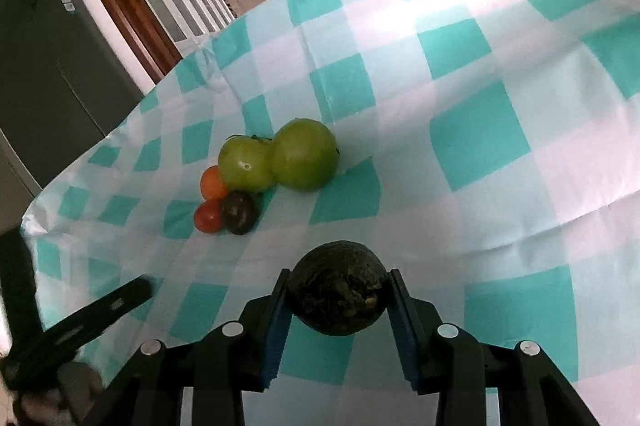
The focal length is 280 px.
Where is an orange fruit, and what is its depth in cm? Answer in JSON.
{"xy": [213, 189], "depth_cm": 27.1}
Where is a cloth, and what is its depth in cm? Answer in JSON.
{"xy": [508, 93], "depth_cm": 11.9}
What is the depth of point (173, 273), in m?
0.25
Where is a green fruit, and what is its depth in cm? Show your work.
Position in the image: (304, 162)
Edges: (304, 190), (306, 118)
Size in the image = √((306 - 304)² + (190 - 118)²) = 72 px
Actual size ≈ 5.8 cm
Distance from the camera = focal length · actual size / size in the image = 280 · 5.8 / 72 = 22.6 cm
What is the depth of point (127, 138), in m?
0.39
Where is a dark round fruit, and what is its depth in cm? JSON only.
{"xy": [337, 285], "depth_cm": 9.8}
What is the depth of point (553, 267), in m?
0.10
